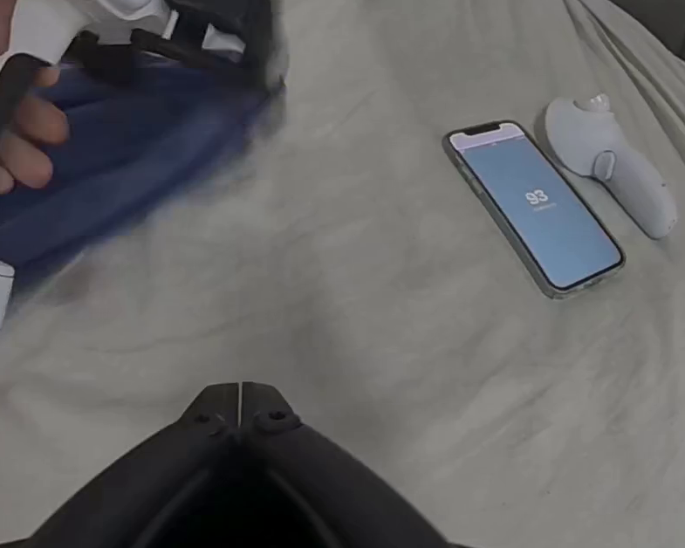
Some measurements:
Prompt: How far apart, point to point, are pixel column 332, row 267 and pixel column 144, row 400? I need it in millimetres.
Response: Roughly 124 mm.

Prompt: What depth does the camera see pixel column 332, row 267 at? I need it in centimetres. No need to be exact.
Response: Estimated at 28 cm.

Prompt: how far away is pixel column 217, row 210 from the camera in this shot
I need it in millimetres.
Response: Roughly 287 mm from the viewpoint.

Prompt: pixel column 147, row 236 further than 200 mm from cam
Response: Yes

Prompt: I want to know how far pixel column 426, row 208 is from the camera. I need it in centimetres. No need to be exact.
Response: The camera is 31 cm from pixel column 426, row 208.

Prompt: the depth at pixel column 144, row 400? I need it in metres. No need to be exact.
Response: About 0.22 m from the camera.

